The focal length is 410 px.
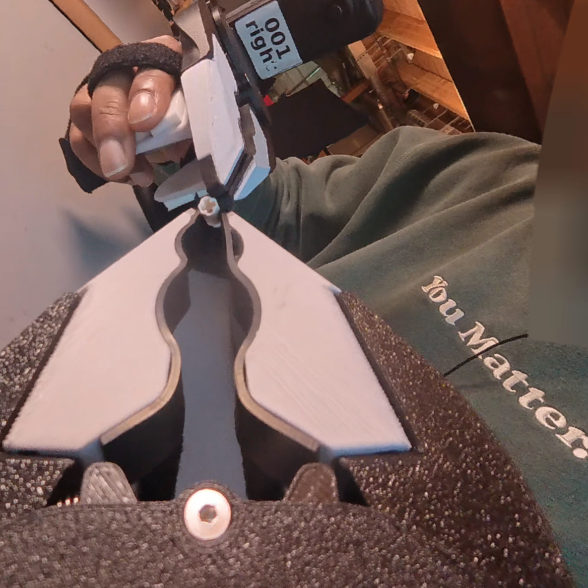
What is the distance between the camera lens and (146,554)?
4.9 cm

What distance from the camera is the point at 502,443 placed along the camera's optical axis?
0.26 metres

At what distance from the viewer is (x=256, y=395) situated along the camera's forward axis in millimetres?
74

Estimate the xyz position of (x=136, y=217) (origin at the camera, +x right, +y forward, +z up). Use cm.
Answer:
(-14.1, 33.6, 6.8)

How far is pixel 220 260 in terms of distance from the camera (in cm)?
42.6

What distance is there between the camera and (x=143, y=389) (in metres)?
0.07

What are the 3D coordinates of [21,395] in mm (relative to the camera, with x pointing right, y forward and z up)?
(-48, 66, -18)

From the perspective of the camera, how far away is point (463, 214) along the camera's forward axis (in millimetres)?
362

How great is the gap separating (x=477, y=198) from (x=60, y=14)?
1.870ft

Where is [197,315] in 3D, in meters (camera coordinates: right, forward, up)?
(-0.083, 0.333, -0.017)

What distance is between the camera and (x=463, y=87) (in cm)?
466.4

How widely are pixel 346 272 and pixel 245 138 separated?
21.8 cm

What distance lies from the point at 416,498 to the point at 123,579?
4.1cm

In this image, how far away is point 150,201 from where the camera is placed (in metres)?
0.35

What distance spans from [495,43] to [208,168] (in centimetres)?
489.6

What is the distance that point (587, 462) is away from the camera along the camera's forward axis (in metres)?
0.24
